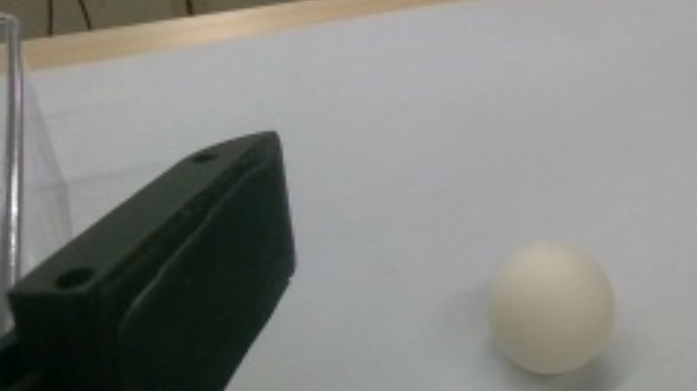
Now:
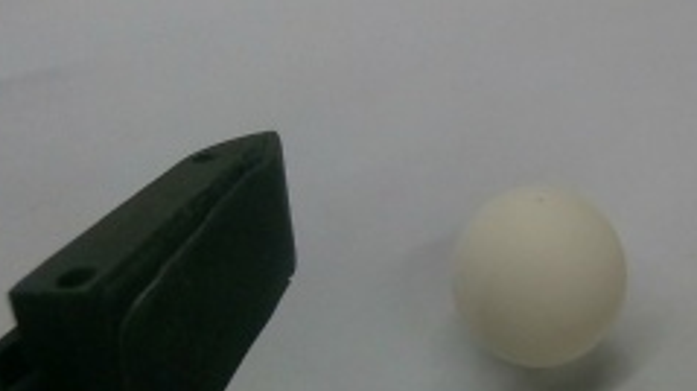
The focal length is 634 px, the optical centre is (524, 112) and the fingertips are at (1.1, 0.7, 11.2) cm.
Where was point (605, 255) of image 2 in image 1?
[598, 287]
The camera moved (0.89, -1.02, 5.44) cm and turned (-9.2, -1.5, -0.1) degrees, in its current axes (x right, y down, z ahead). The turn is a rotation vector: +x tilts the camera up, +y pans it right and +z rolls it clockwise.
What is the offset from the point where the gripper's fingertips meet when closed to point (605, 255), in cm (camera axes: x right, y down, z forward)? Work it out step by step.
In image 1: (598, 287)
Lens distortion: small
Corrected for the turn = (598, 287) rotated by (9.2, 1.5, 0.1) degrees = (612, 182)
Shift in y = 182 - 255 = -73 px
Pixels from centre = 182 - 112 = 70 px
Depth = (focal length * move down - pixels from centre * move ahead) / shift = (634 * (-1.02) - 70 * 5.44) / (-73) = (-646.68 - 380.8) / (-73) = -1027.48 / (-73) = 14.1 cm
Right of the camera = (x - centre x) * depth / focal length = (605 - 524) * 14.1 / 634 = 1.8 cm
Down from the camera = (y - centre y) * depth / focal length = (255 - 112) * 14.1 / 634 = 3.2 cm
Offset = (right, down, depth) - fingertips = (1.8, 3.2, 14.1) - (1.1, 0.7, 11.2) = (0.7, 2.5, 2.9) cm
Between the fingers? no
